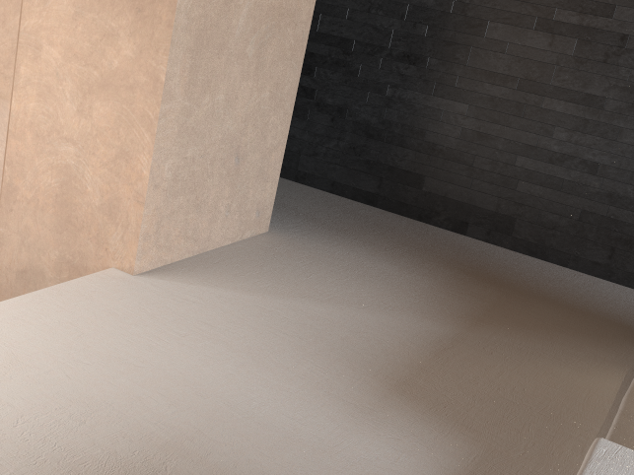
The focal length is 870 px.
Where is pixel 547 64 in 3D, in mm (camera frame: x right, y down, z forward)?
(1596, -1203, 6209)

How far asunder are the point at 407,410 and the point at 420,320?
43.0 inches

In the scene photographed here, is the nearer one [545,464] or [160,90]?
[545,464]

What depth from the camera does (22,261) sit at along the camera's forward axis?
15.8 feet

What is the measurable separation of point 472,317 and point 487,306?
27 centimetres

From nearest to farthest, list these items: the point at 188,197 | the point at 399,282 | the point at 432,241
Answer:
the point at 188,197, the point at 399,282, the point at 432,241

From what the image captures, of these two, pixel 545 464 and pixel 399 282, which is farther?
pixel 399 282

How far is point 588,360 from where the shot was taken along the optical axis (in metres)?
4.73

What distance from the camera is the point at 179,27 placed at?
163 inches

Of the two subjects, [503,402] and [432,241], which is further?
[432,241]

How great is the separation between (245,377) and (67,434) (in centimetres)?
90

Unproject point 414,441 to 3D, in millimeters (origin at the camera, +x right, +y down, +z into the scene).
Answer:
(378, 795, 3468)

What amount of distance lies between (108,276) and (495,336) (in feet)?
6.79

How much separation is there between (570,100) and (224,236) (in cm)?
267

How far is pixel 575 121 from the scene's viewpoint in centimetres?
620

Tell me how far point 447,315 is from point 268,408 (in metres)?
1.74

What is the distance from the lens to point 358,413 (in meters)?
3.58

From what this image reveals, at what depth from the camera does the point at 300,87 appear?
7021 mm

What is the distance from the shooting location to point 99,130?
441 cm

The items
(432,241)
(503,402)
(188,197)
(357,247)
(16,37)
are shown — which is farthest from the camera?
(432,241)

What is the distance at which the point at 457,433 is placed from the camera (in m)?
3.61

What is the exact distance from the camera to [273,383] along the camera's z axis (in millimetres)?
3660

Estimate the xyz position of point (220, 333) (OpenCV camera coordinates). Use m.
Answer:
(-0.45, 0.44, 4.02)
